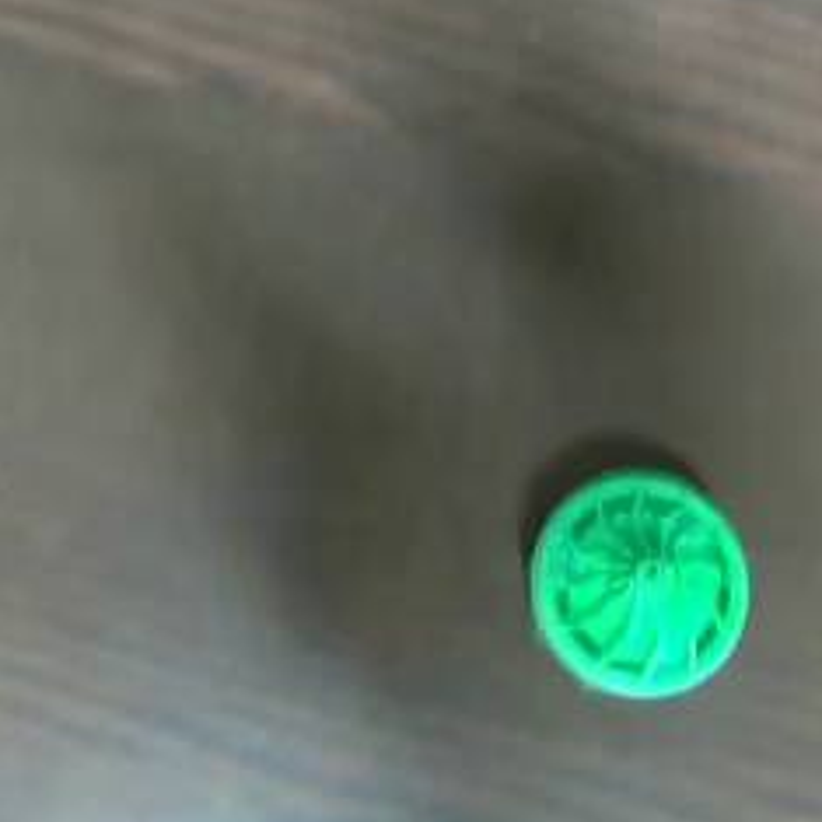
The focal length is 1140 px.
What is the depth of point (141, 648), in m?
0.282
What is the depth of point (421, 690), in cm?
28.3
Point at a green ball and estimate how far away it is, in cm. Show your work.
Location: (638, 585)
Edges: (640, 470), (640, 697)
Apparent size = 697 - 470 = 227 px
True size: about 5.3 cm
Depth = focal length * true size / apparent size = 1140 * 5.3 / 227 = 26.6 cm
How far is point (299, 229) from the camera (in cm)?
31.8
